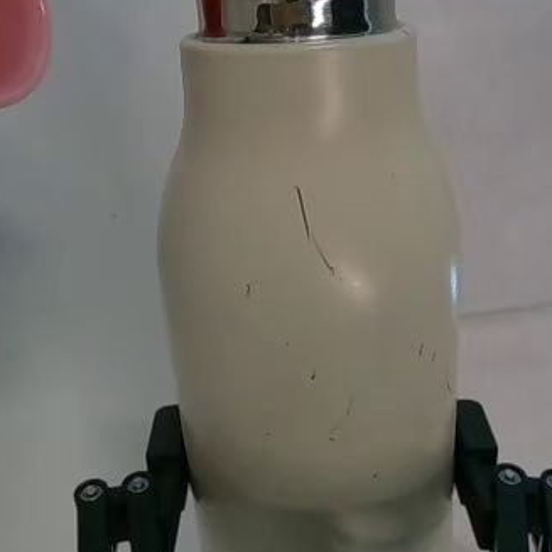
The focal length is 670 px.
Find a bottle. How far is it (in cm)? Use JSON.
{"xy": [309, 237], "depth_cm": 12.3}
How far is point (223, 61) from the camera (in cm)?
12.0
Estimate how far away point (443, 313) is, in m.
0.140
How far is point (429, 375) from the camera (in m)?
0.141
